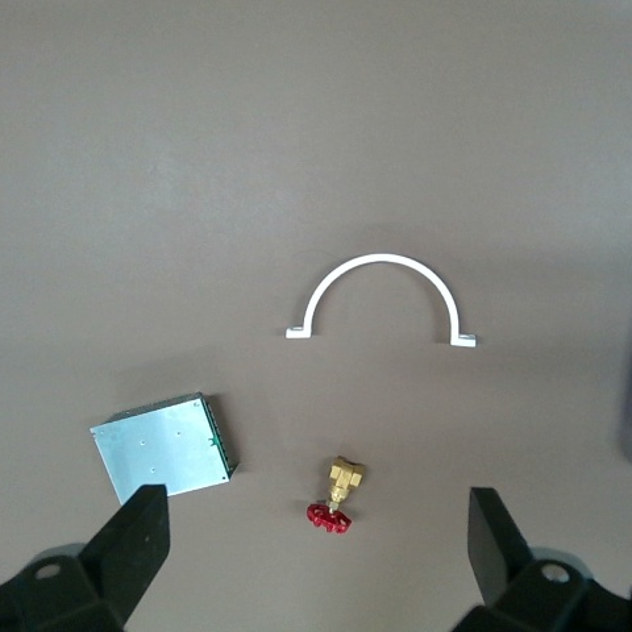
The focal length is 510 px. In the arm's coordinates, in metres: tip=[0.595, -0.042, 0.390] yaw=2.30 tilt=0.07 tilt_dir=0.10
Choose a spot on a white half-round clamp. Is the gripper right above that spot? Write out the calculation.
White half-round clamp: at (458, 339)
Going straight down, the gripper lands at: (355, 327)
Offset right in the image ≈ 0.106 m
Offset up in the image ≈ -0.009 m
Image right, in the arm's axes = (cos(yaw), sin(yaw)) = (cos(2.30), sin(2.30)) = (-0.666, 0.746)
Image up, in the arm's axes = (-sin(yaw), cos(yaw)) = (-0.746, -0.666)
Move = offset right × image right + offset up × image up = 0.106 × (-0.666, 0.746) + (-0.009) × (-0.746, -0.666) = (-0.064, 0.085) m
Goal = tip + move = (0.595, -0.042) + (-0.064, 0.085) = (0.531, 0.043) m
Distance to move = √((-0.064)² + 0.085²) = 0.106 m
Lined up (within 0.02 m)? 0.106 ≥ 0.02, so no
